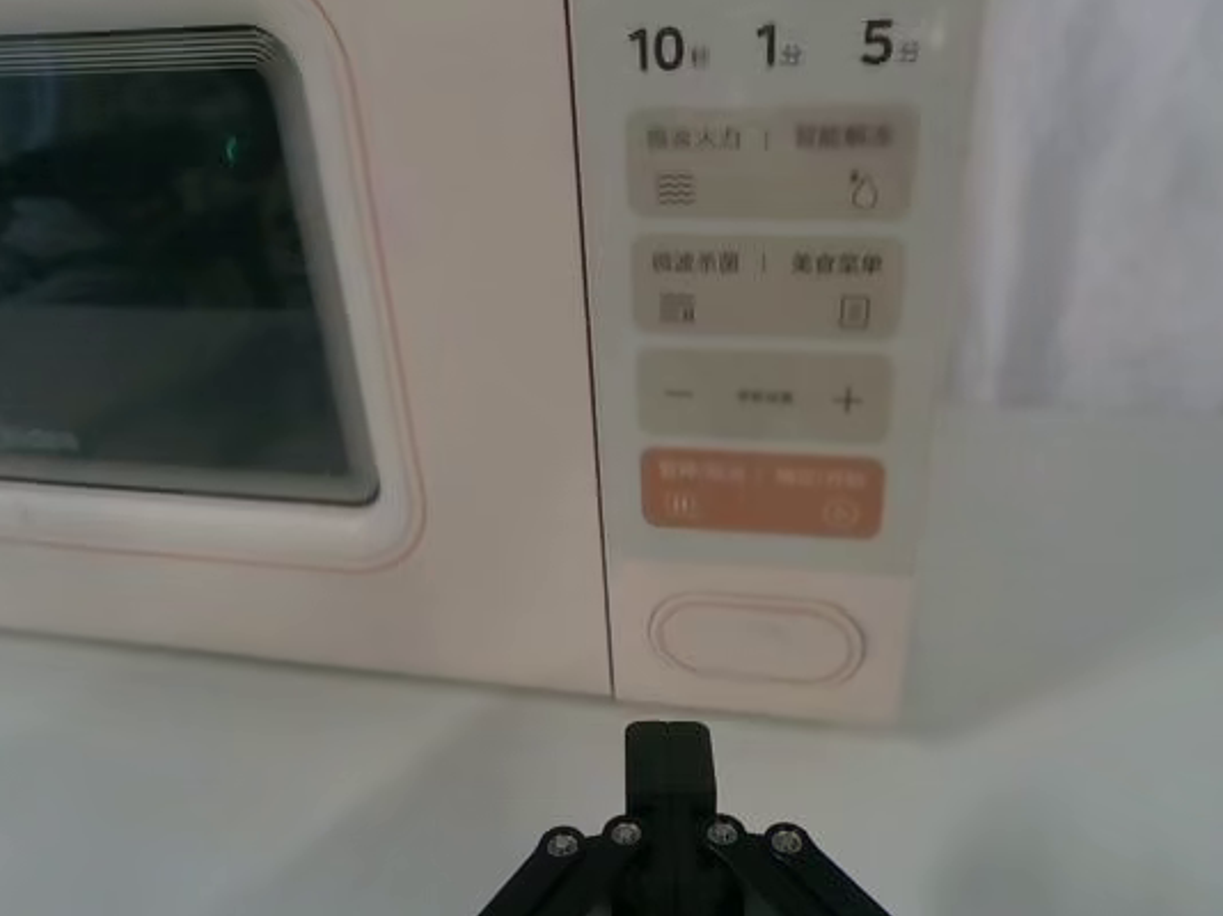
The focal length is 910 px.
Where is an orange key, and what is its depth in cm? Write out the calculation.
Location: (763, 493)
Edges: (643, 485), (883, 500)
Span in the image = sqrt((883 - 643)^2 + (500 - 485)^2) = 240 px
True span: about 5.8 cm
Depth = focal length * true span / span in the image = 910 * 5.8 / 240 = 22.0 cm
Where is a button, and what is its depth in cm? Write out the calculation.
Location: (763, 637)
Edges: (648, 631), (863, 647)
Span in the image = sqrt((863 - 648)^2 + (647 - 631)^2) = 216 px
True span: about 5.7 cm
Depth = focal length * true span / span in the image = 910 * 5.7 / 216 = 24.0 cm
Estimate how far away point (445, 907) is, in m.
0.223
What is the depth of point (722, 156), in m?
0.184
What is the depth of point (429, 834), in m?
0.241
